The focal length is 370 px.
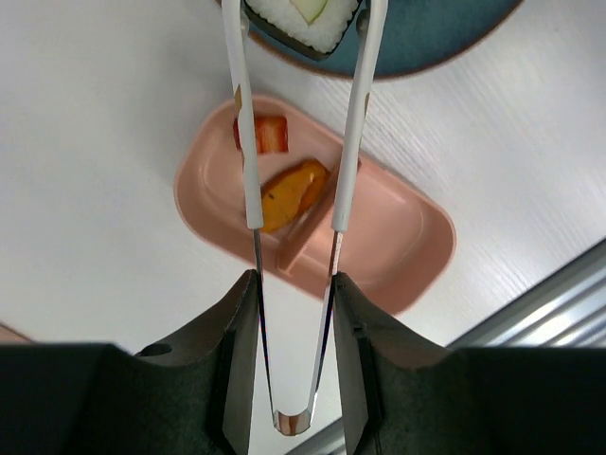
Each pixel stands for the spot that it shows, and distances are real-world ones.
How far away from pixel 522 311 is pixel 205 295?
28.4 cm

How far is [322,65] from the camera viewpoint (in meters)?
0.213

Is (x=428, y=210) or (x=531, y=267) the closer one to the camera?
(x=428, y=210)

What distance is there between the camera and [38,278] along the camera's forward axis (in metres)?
0.294

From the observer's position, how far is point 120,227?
0.279m

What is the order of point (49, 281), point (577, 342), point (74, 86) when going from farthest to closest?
1. point (577, 342)
2. point (49, 281)
3. point (74, 86)

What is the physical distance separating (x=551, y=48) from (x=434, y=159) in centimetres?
10.1

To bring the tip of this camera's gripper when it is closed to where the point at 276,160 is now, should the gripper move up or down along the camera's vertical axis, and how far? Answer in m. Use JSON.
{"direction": "up", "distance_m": 0.069}

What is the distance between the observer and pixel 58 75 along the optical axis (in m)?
0.233

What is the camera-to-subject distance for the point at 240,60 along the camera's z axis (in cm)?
11.8

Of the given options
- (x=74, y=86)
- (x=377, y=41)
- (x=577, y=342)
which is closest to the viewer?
(x=377, y=41)

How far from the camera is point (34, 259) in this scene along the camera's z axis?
0.941 feet

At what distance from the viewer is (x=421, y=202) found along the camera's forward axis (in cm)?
26.7

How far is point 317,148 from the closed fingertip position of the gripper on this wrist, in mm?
132

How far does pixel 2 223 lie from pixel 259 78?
0.220 metres

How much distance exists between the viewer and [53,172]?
25.9cm

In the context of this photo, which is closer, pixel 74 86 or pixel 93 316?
pixel 74 86

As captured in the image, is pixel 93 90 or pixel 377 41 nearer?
pixel 377 41

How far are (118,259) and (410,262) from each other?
9.08 inches

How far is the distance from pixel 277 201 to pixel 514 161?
0.179 m

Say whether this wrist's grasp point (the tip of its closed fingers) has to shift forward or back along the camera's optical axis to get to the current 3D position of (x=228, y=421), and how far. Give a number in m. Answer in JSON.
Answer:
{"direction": "back", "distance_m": 0.089}

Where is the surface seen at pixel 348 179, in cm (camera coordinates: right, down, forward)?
(1.5, -1.8, 12.9)

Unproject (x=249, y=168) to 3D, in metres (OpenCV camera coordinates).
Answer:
(-0.019, -0.022, 0.129)

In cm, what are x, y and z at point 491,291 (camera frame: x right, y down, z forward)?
(16.5, 5.3, 32.2)

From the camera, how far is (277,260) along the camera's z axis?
0.272 metres

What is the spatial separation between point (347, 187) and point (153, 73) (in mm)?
177

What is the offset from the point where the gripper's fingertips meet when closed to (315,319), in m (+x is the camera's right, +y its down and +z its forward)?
(0.012, 0.059, 0.175)
